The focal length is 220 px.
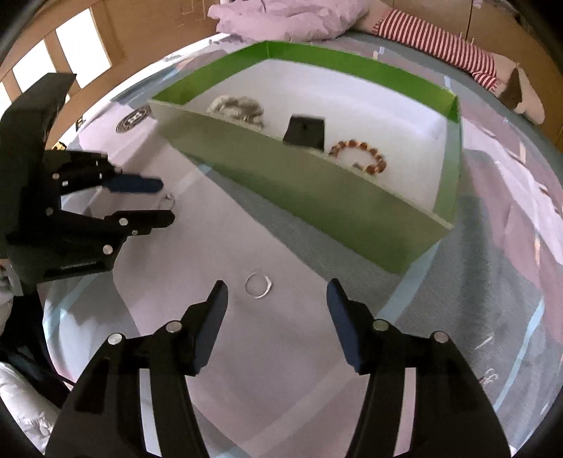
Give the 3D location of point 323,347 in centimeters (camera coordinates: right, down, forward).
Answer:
(2.9, 7.7, 12.3)

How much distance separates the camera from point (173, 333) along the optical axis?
6.8 cm

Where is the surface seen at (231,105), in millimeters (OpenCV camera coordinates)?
(-51, -135, 205)

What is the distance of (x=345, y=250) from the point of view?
15.3cm

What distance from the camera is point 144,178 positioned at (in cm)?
16.8

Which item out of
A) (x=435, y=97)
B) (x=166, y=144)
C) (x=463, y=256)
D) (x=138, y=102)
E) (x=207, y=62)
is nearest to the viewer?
(x=463, y=256)

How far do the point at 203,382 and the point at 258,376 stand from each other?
0.129 feet

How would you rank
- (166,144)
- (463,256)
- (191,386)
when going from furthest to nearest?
(166,144) > (463,256) > (191,386)

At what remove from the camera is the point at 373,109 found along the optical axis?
232 mm

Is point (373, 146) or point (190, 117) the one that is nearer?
point (190, 117)

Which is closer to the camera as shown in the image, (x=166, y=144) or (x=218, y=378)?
(x=218, y=378)

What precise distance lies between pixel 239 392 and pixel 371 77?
0.338 metres

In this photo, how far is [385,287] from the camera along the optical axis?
137 mm

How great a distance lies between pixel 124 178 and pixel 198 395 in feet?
0.606

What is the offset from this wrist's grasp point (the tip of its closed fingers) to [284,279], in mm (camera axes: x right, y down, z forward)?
(3, -2, 18)

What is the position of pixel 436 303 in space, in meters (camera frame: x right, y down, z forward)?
(0.119, 0.056, 0.125)

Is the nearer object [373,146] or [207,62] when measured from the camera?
[373,146]

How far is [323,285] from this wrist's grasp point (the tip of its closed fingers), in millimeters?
33

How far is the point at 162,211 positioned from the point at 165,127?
0.351 ft

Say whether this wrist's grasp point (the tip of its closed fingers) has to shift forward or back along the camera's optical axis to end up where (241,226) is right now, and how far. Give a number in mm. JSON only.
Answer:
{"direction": "forward", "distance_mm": 40}

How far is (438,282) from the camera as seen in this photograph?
13.1 centimetres

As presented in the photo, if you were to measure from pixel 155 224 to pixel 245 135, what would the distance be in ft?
0.334

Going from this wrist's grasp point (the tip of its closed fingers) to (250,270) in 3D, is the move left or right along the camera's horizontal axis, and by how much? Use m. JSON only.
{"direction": "left", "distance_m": 0.021}

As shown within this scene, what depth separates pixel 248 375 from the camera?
11.7 cm

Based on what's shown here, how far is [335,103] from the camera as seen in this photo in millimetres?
245

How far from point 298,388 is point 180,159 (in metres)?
0.240

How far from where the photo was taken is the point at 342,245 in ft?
0.506
